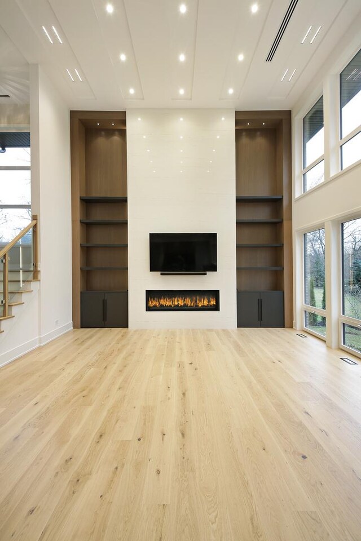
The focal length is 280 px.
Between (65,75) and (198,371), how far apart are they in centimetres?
500

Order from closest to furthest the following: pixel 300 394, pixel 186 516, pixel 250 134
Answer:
1. pixel 186 516
2. pixel 300 394
3. pixel 250 134

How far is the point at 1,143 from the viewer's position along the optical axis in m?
5.83

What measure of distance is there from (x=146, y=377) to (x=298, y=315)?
3598 millimetres

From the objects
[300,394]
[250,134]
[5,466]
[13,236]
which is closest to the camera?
[5,466]

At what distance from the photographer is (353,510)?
4.24ft

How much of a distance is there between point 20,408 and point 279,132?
635 centimetres

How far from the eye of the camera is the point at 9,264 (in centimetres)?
369

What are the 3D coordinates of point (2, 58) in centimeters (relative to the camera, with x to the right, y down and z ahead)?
(-268, -320, 425)

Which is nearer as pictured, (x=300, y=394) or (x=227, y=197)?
(x=300, y=394)

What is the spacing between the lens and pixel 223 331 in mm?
5375

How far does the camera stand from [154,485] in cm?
146

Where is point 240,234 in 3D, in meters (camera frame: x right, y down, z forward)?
(1.28, -0.77, 6.07)

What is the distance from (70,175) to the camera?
5664mm

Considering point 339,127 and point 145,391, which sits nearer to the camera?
point 145,391

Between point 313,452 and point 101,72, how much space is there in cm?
552

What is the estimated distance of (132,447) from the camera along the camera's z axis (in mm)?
1789

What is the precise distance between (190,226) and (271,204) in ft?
6.15

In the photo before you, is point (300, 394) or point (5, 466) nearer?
point (5, 466)

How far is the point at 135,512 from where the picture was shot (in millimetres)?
1286

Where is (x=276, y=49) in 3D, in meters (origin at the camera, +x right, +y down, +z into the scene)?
(1.38, -3.17, 4.04)

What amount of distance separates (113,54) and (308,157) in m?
3.69

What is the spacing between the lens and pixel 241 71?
4.52 m
